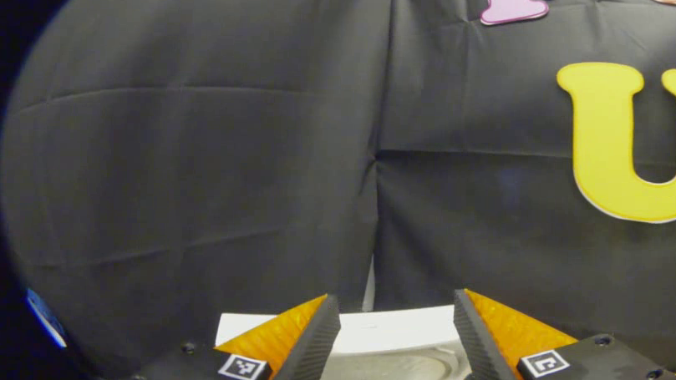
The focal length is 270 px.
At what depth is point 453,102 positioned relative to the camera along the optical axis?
0.58 meters

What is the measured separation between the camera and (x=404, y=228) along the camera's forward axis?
734mm

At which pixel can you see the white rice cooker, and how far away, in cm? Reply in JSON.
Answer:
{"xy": [394, 335], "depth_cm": 17.9}

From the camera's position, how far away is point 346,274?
0.77 metres

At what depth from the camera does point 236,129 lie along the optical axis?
0.61 meters

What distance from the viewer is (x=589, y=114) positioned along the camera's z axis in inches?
12.01

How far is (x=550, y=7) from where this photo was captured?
310mm

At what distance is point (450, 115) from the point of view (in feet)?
1.93

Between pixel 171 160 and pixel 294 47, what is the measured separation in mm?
461

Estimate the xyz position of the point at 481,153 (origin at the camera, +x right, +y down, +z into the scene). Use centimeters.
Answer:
(32.0, -9.4, 53.0)

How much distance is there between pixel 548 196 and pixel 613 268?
234mm

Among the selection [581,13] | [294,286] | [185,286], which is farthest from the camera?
[294,286]

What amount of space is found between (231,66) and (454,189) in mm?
667

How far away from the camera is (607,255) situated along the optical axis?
0.29 m

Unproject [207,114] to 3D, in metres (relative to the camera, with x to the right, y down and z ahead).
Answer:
(-0.329, -0.201, 0.575)

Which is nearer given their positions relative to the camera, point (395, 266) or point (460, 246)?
point (460, 246)

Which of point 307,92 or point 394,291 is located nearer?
point 307,92

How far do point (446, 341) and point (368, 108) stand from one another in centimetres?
71.1
